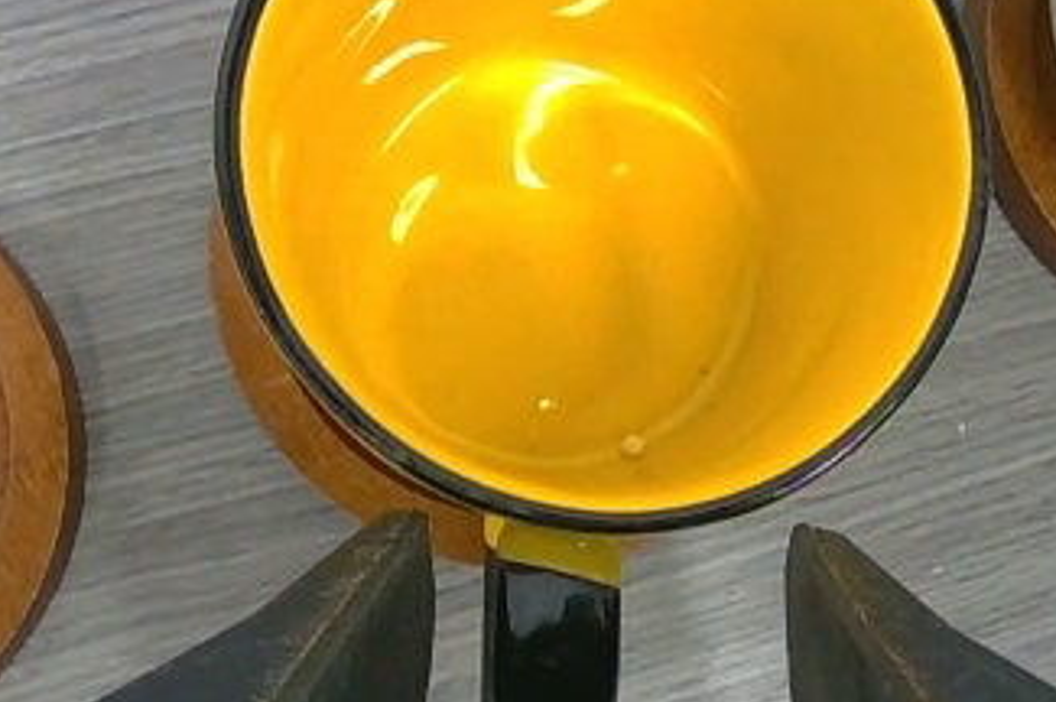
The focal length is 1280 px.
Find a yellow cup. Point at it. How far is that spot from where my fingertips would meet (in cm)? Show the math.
Where the fingertips would meet: pixel (602, 547), depth: about 14.9 cm
Yellow cup: pixel (602, 186), depth: about 21.1 cm
Ahead = object depth - fingertip depth = 21.1 - 14.9 = 6.2 cm
Right of the fingertips: about -0.1 cm
Down from the fingertips: about -5.2 cm
Total distance = sqrt(ahead^2 + right^2 + down^2) = sqrt(6.2^2 + (-0.1)^2 + (-5.2)^2) = 8.1 cm
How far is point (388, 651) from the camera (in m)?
0.12
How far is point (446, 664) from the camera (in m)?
0.23
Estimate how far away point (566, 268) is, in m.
0.21
